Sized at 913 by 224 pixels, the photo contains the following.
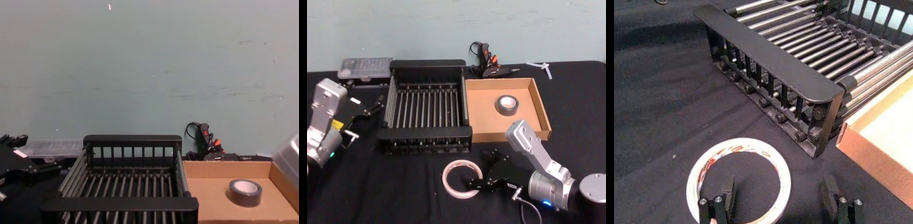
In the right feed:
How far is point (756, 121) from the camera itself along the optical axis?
0.841ft

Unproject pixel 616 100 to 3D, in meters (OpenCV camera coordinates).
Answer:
(-0.192, -0.015, 0.289)

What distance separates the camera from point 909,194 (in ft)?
0.569

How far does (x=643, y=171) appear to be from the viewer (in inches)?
8.37

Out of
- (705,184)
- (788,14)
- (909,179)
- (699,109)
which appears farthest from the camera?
(788,14)

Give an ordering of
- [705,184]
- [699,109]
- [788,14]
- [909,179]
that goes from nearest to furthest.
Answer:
[909,179], [705,184], [699,109], [788,14]

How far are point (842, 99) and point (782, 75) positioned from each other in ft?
0.190

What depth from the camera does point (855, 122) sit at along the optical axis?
0.199m

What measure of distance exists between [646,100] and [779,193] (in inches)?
8.30

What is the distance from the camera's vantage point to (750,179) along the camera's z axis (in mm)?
205

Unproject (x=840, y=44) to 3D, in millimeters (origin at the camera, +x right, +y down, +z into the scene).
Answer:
(127, -112, 353)

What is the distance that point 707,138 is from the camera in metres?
0.240

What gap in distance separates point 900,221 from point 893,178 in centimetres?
3.5

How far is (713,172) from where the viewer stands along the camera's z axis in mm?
212

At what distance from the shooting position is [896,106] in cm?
26.4

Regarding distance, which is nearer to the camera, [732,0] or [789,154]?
[789,154]

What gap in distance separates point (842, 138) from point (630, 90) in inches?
11.13

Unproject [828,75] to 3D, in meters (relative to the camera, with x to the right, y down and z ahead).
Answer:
(0.089, -0.049, 0.294)

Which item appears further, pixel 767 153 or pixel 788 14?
pixel 788 14

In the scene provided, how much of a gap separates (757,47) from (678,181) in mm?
145

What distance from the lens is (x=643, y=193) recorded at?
0.198m

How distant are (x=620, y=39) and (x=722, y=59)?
0.732 ft

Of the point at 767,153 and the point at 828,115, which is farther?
the point at 767,153
